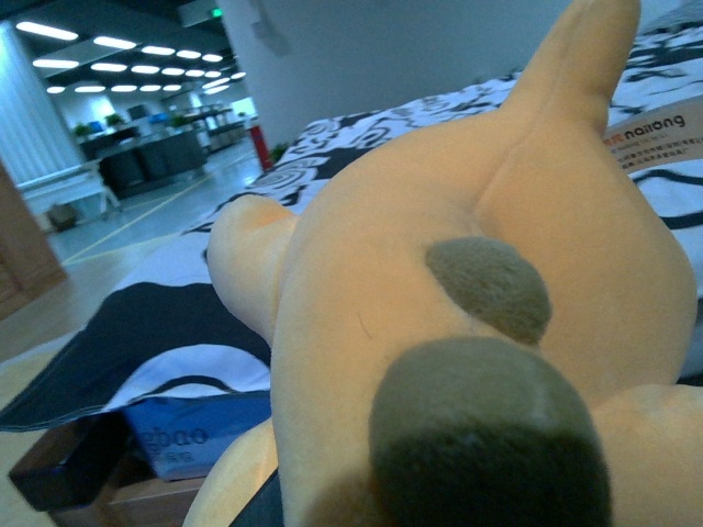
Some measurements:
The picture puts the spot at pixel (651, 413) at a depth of 8.2cm.
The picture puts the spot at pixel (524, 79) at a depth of 13.8cm.
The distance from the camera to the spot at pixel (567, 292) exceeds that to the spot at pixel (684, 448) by 2.7cm.
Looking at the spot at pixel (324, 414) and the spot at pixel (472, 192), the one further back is the spot at pixel (472, 192).
